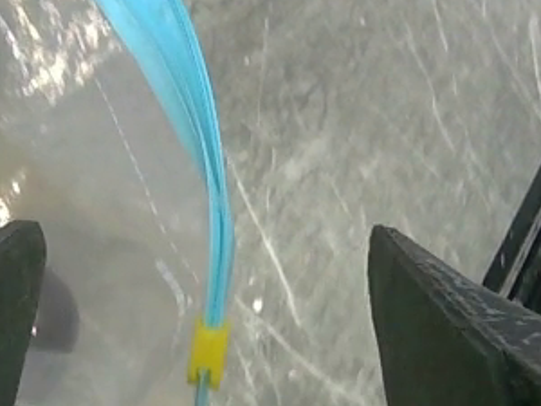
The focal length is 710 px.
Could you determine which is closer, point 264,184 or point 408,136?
point 264,184

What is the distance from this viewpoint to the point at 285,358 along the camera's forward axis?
445mm

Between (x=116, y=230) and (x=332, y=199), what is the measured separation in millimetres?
167

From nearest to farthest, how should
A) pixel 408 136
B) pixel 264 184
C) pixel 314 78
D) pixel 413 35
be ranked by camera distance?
pixel 264 184
pixel 314 78
pixel 408 136
pixel 413 35

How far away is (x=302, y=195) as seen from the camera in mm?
490

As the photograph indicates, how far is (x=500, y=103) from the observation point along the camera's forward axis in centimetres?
65.6

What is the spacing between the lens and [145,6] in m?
0.226

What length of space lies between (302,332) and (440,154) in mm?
214

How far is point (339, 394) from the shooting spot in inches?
18.12

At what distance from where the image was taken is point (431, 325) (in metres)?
0.105

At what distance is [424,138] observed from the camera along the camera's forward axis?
1.903 ft

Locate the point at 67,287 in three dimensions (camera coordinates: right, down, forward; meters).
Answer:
(-0.109, 0.045, 0.378)

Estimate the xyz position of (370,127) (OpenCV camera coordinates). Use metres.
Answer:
(0.077, -0.059, 0.549)

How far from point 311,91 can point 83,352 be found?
0.256 metres

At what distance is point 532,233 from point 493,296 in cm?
55.2

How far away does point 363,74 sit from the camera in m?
0.563

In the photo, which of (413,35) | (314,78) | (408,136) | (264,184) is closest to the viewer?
(264,184)

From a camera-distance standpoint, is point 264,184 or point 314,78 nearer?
point 264,184

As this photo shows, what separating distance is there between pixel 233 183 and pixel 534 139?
346 millimetres

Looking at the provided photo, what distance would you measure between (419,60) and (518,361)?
21.85 inches

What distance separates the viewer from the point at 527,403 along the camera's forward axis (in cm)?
7.2

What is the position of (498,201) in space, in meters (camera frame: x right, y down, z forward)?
(0.193, -0.002, 0.610)
